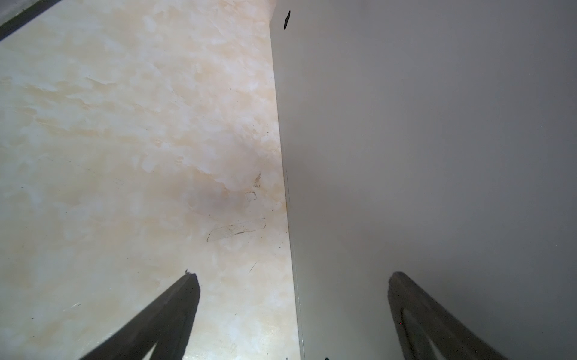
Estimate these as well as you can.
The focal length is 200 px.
Q: Please compute the straight-line distance between the point at (158,19) and the point at (459,223).
1: 71.8 cm 2: 132.0 cm 3: 39.0 cm 4: 243.0 cm
A: 3
Q: I'd like to know the distance between the point at (105,70) and the point at (187,155).
1: 7.4 cm 2: 12.9 cm
A: 2
Q: I want to know how far the point at (127,68) is from the camera.
1: 15.7 cm 2: 24.3 cm 3: 37.6 cm
A: 2
Q: Please tell me the depth of the point at (138,329) as seen from the camera.
1: 6.3 cm 2: 10.9 cm
A: 1
Q: What's the length of the vector from the point at (138,329) to the point at (127,68)?
1: 28.5 cm 2: 62.9 cm 3: 42.3 cm
A: 1
Q: Depth reading at the point at (271,193)?
1: 26.9 cm 2: 14.8 cm 3: 8.1 cm
A: 1
Q: Between the point at (459,223) and the point at (105,70), which is at greater depth?
1: the point at (459,223) 2: the point at (105,70)
A: 2
